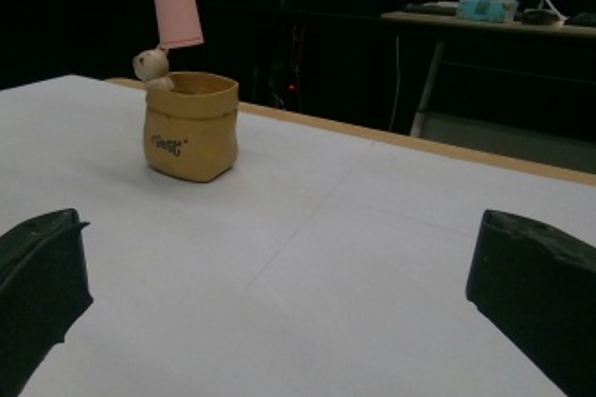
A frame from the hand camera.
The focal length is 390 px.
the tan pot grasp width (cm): 7.7
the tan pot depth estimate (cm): 31.0
